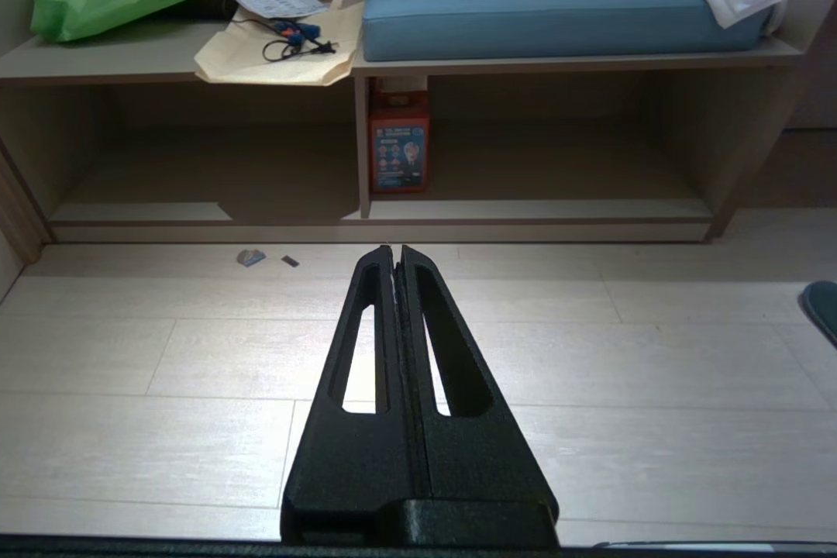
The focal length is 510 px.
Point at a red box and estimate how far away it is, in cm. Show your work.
Location: (398, 109)
Edge pixels: (399, 93), (399, 192)
Size in the image = 192 - 93 = 99 px
True size ≈ 23.1 cm
Depth = focal length * true size / size in the image = 510 * 23.1 / 99 = 119.0 cm
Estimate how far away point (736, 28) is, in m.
0.885
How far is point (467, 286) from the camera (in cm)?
110.5
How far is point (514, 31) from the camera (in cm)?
91.2
